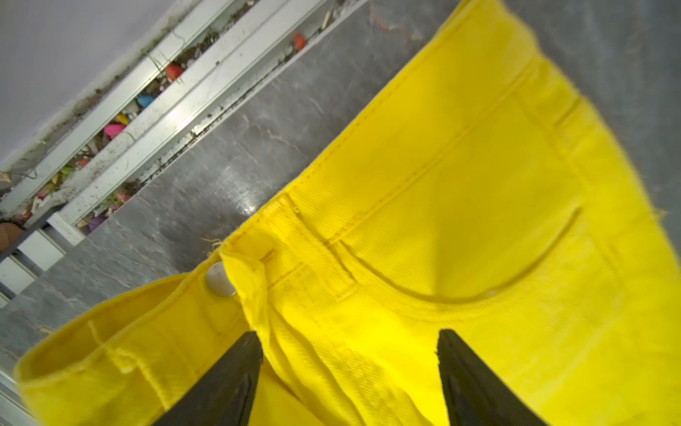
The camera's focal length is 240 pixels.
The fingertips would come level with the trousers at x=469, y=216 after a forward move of 37 millimeters.
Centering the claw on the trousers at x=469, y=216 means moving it 60 millimeters to the right and 35 millimeters up.
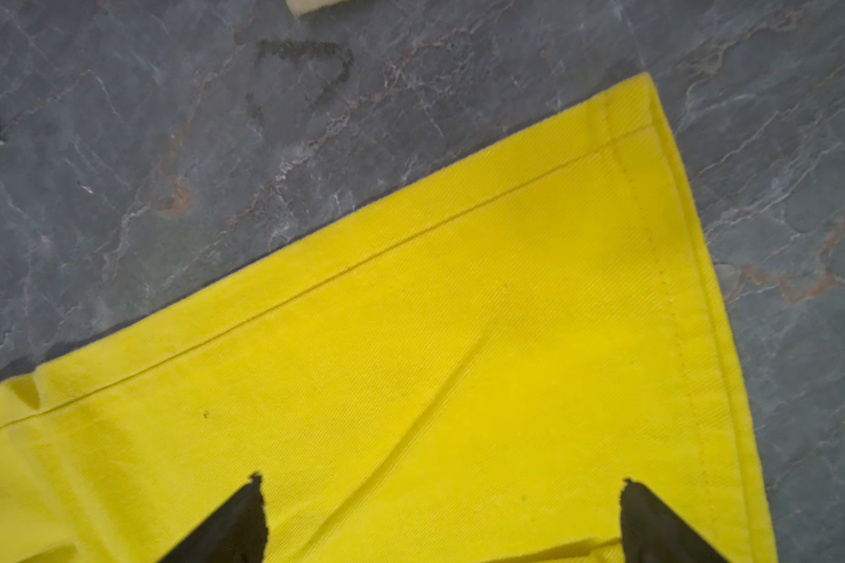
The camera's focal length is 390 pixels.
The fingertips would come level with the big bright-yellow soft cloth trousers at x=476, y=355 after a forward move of 73 millimeters.
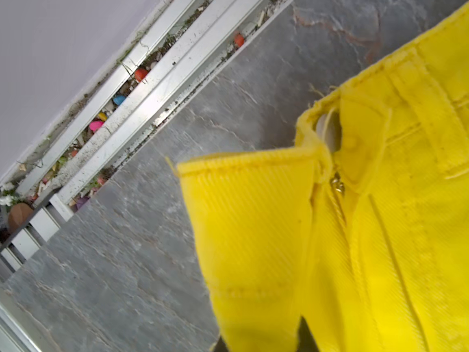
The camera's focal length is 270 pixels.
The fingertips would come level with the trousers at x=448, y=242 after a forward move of 34 millimeters.
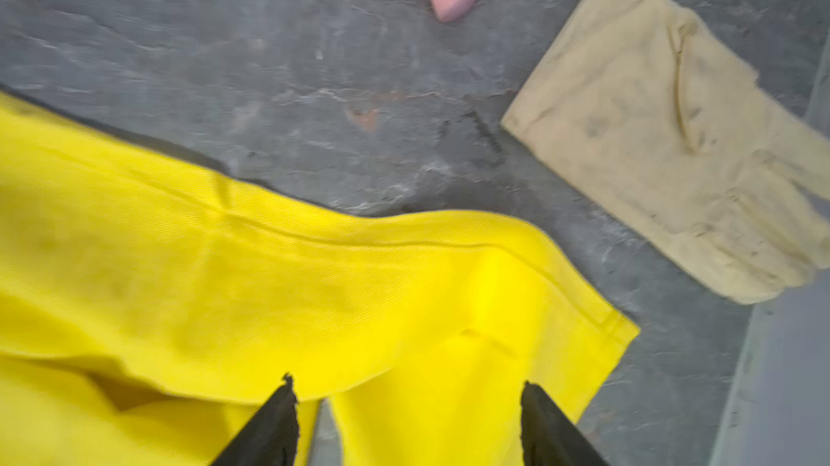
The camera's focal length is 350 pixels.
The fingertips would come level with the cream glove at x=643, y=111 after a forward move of 182 millimeters.
